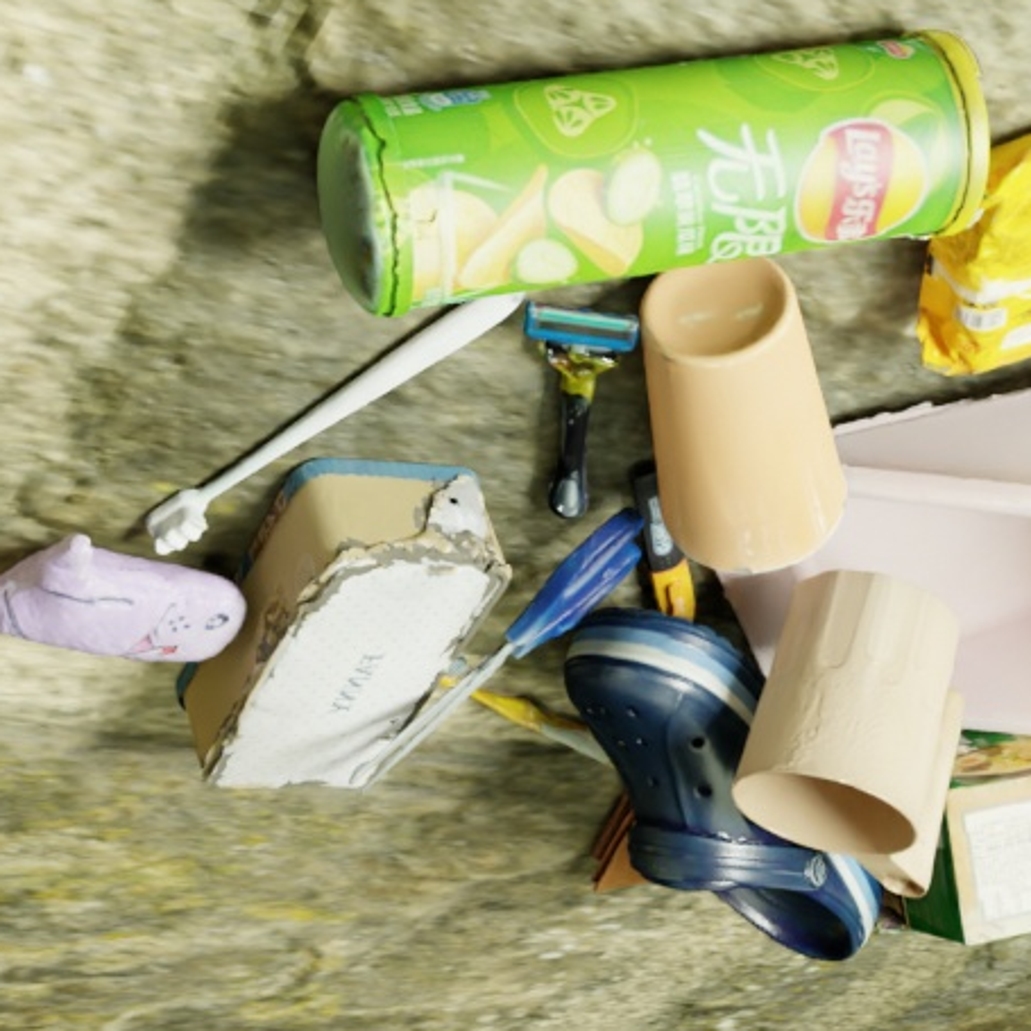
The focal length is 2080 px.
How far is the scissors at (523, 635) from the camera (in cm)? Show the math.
Edges: (363, 786), (637, 512)
Real span parallel to the image plane ≈ 16.8 cm
Span in pixels = √((637 - 363)² + (786 - 512)²) = 387 px
Depth = focal length · real span / span in pixels = 2080 · 16.8 / 387 = 90.3 cm
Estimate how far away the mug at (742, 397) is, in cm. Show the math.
Edges: (698, 265), (776, 570)
Real span parallel to the image plane ≈ 12.4 cm
Span in pixels = √((776 - 698)² + (570 - 265)²) = 315 px
Depth = focal length · real span / span in pixels = 2080 · 12.4 / 315 = 81.9 cm
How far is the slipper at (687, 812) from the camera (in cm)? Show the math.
Edges: (610, 606), (807, 955)
Real span parallel to the image plane ≈ 19.2 cm
Span in pixels = √((807 - 610)² + (955 - 606)²) = 401 px
Depth = focal length · real span / span in pixels = 2080 · 19.2 / 401 = 99.6 cm
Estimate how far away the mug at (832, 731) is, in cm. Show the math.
Edges: (909, 582), (826, 851)
Real span parallel to the image plane ≈ 12.7 cm
Span in pixels = √((909 - 826)² + (851 - 582)²) = 282 px
Depth = focal length · real span / span in pixels = 2080 · 12.7 / 282 = 93.7 cm
